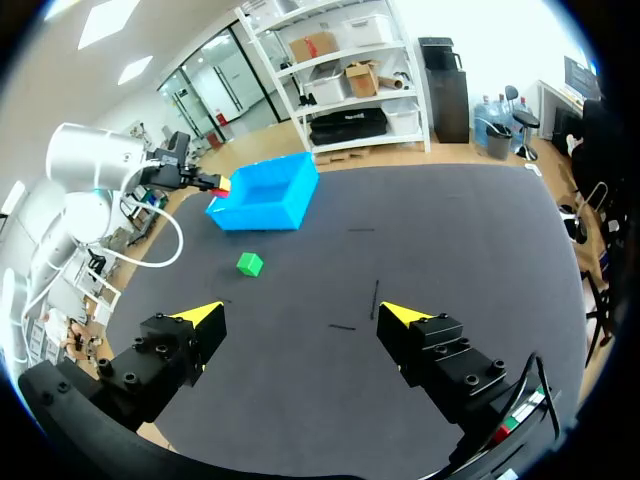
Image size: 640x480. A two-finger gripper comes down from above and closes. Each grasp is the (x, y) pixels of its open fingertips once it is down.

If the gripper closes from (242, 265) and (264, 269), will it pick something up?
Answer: Yes

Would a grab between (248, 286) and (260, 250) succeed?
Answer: Yes

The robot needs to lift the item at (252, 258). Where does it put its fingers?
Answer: [[244, 282], [258, 252]]

